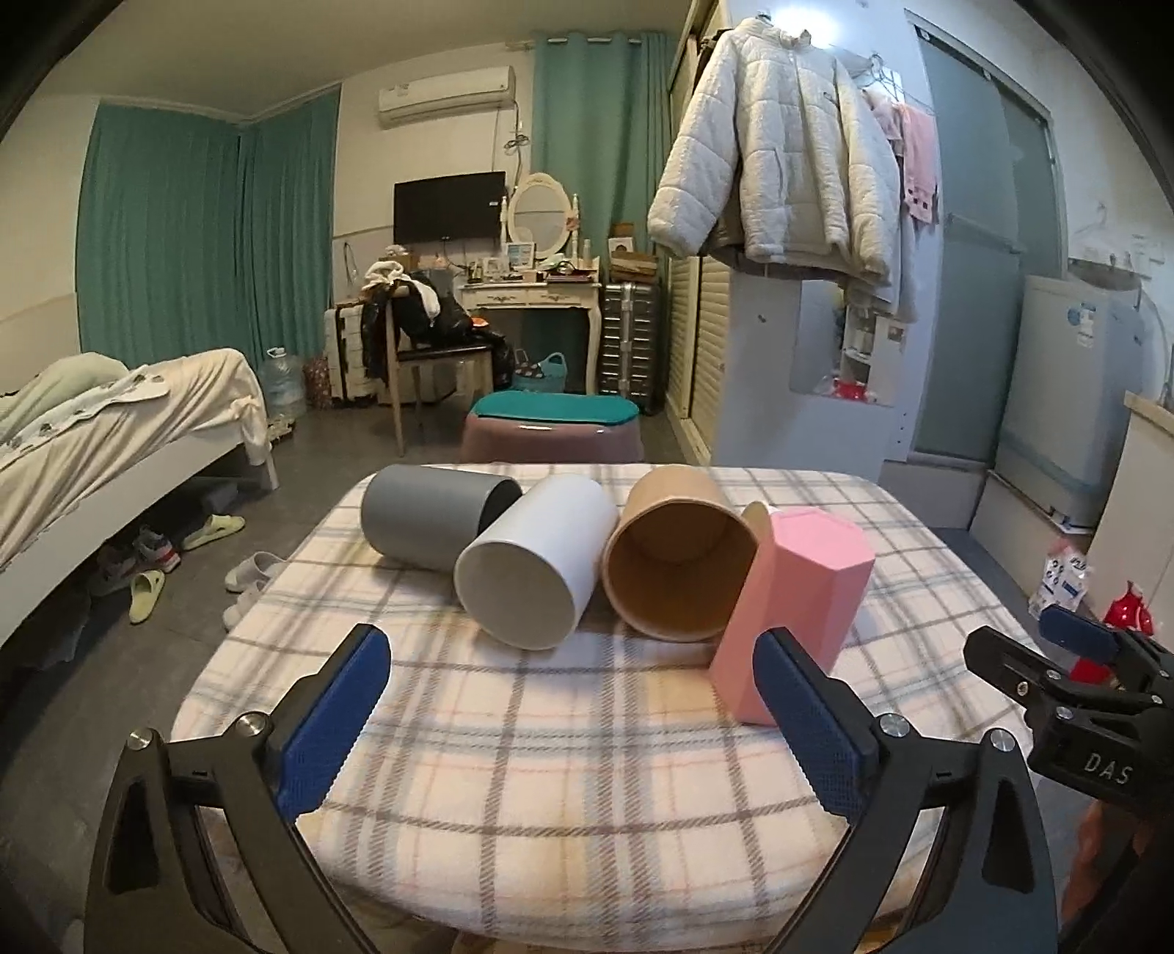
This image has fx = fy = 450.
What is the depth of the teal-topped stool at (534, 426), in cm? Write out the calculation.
Actual span ≈ 31.4 cm
Endpoints: (464, 426), (638, 426)
Span in pixels = 638 - 464 = 174 px
Depth = focal length * actual span / span in pixels = 450 * 31.4 / 174 = 81.2 cm
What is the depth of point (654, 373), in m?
2.331
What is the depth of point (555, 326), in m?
2.394
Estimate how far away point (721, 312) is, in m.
1.393
